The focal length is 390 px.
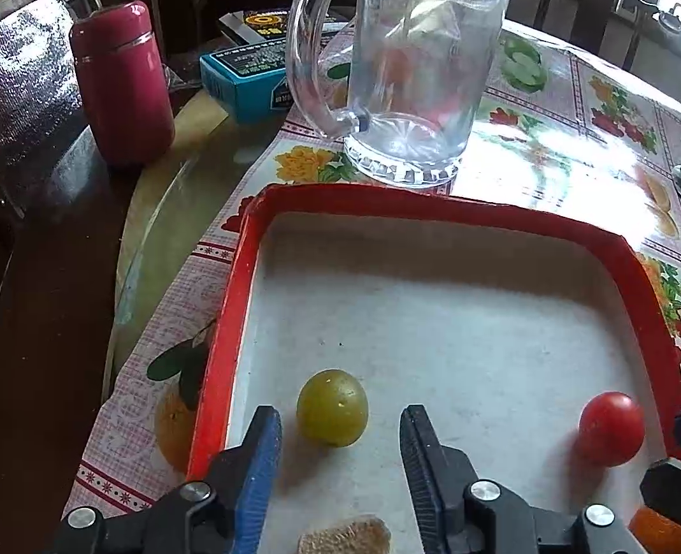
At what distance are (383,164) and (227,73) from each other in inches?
5.55

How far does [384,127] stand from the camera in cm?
21.4

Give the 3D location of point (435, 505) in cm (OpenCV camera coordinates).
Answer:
(2.0, 4.7, 7.1)

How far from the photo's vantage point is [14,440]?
0.147 meters

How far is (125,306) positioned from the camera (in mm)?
175

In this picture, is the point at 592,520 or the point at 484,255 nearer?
the point at 592,520

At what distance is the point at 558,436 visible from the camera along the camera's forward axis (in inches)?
5.58

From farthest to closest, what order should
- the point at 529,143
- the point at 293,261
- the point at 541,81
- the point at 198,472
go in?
the point at 541,81
the point at 529,143
the point at 293,261
the point at 198,472

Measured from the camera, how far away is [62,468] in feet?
0.466

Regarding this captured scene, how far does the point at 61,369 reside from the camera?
6.95 inches

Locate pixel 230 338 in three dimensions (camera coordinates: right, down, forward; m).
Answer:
(-0.040, 0.022, 0.139)

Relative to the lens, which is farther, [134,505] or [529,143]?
[529,143]

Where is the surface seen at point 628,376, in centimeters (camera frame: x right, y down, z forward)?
(15.1, 4.8, 16.0)

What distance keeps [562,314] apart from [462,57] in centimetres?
14.7

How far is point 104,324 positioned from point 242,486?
0.167 meters

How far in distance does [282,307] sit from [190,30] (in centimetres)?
172.5

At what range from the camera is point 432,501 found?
2.85 inches

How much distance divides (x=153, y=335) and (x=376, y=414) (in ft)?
0.342

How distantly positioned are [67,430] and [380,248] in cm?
18.8

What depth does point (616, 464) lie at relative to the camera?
0.119 m

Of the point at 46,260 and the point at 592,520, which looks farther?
the point at 46,260

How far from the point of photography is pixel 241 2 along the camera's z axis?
51.16 inches

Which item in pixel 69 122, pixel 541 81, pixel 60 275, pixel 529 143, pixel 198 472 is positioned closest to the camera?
pixel 198 472
